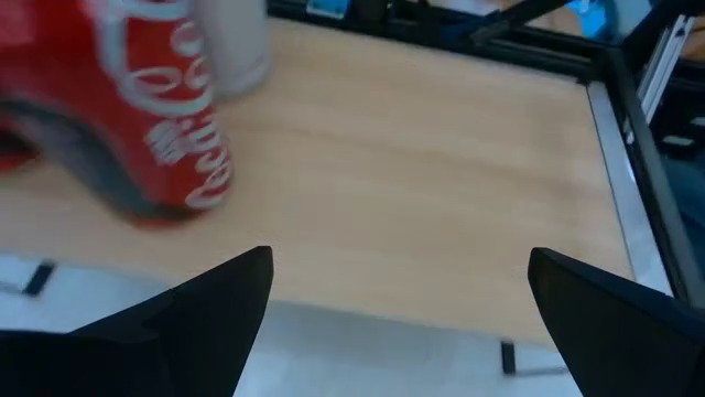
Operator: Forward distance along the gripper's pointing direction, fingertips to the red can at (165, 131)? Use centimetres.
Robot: 2.2 cm along the approach axis.
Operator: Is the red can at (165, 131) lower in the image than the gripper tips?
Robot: No.
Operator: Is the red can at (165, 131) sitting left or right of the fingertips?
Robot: I'm going with left.
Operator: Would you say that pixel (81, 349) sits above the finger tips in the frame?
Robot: No.
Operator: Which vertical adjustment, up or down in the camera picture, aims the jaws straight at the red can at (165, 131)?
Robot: Move up in the image.
